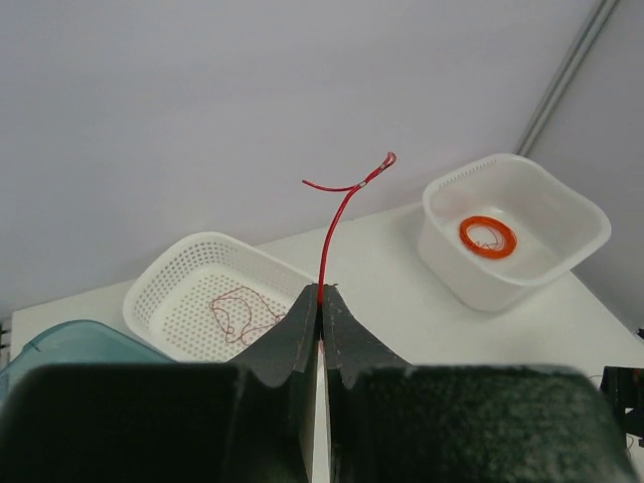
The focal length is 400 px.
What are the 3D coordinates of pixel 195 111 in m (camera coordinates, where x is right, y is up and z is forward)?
(-0.189, 0.201, 0.578)

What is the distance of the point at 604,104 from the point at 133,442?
3.326 feet

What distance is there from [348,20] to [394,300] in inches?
19.80

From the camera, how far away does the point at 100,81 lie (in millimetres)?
497

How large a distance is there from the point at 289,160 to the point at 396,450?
71.8 cm

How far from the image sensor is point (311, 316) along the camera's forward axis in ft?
0.365

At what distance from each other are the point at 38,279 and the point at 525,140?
3.569 feet

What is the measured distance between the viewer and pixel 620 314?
2.736 feet

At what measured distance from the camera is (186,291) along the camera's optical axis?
762 mm

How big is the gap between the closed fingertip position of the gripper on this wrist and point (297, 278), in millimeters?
580

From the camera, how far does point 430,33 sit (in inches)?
25.41

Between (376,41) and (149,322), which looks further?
(149,322)

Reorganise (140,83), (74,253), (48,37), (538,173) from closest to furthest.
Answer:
(48,37) → (140,83) → (74,253) → (538,173)

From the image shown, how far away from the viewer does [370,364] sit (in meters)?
0.077

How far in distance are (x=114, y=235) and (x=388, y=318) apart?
1.717 ft

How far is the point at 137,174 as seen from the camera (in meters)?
0.616

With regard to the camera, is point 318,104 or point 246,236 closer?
point 318,104

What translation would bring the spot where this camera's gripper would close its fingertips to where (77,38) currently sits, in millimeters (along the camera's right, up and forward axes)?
(-286, 261, 305)

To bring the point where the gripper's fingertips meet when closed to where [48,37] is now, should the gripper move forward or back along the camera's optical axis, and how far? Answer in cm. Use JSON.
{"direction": "forward", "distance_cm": 29.3}

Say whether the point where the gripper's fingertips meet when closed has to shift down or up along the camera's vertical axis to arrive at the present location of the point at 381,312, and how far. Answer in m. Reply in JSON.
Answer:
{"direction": "down", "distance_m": 0.110}

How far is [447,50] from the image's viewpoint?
684mm

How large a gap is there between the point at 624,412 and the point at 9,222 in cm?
89.4

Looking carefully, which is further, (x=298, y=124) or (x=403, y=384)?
(x=298, y=124)

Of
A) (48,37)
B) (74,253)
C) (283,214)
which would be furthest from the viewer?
(283,214)

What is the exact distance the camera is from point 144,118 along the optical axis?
55.5 cm

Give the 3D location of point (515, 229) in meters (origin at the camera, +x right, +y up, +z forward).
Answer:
(0.463, 0.043, 0.950)

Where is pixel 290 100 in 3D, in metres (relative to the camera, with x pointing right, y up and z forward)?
(-0.055, 0.236, 0.630)
